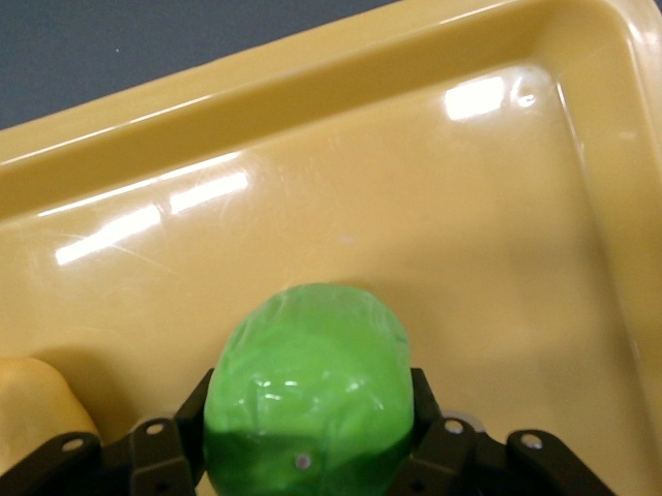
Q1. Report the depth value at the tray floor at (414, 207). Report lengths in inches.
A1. About 6.8 in.

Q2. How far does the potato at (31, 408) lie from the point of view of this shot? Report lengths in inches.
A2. About 5.6 in.

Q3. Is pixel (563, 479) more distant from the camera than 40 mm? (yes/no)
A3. yes

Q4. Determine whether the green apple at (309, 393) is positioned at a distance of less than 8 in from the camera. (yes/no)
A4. yes

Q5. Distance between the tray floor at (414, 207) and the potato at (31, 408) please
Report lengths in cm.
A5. Just about 16.4 cm.

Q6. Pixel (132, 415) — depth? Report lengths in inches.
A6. Maybe 7.0 in.

